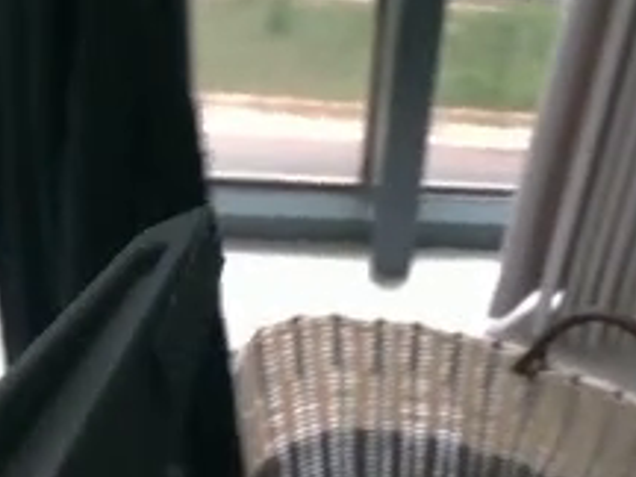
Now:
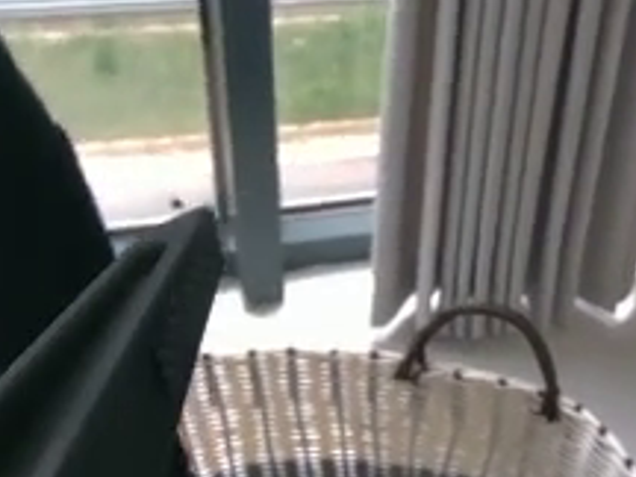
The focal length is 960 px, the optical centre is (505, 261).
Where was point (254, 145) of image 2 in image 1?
[408, 122]
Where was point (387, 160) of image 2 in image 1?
[534, 155]
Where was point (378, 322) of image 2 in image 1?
[495, 313]
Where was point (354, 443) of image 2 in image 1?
[461, 426]
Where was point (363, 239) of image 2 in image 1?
[495, 230]
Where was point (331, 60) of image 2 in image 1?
[484, 50]
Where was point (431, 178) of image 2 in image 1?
[574, 180]
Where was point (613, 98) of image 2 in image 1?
out of view
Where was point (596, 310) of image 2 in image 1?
out of view
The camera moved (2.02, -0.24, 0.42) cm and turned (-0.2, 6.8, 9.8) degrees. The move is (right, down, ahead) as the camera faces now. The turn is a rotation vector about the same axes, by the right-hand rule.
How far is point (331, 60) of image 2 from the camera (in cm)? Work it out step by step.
Match in image 1: (484, 50)
Lens distortion: small
With the camera's turn undone = (484, 50) rotated by (0.2, -6.8, -9.8) degrees = (333, 61)
Shift in x = 333 - 331 = 2 px, too small to triangulate
Depth by eye: about 137.9 cm
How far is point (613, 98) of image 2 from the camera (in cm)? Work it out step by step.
Match in image 1: out of view, so can't triangulate
Depth by eye: about 132.0 cm
